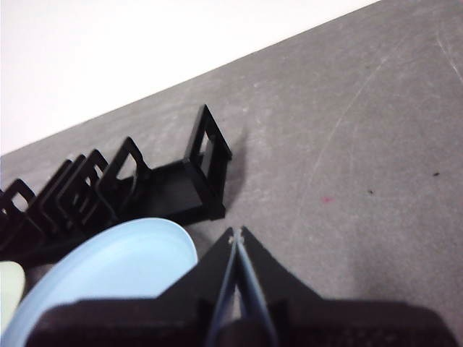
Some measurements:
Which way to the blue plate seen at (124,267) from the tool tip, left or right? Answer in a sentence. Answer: Measured against the claw, the blue plate seen at (124,267) lies left.
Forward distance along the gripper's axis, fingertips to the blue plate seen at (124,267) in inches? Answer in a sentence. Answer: Depth-wise, along the approach, the blue plate seen at (124,267) lies in front of the fingers by 6.0 inches.
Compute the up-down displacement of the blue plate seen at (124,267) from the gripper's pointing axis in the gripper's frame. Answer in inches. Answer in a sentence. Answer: Measured in the wrist cam image, the blue plate seen at (124,267)'s vertical distance from the end effector's aim line is 5.2 inches down.
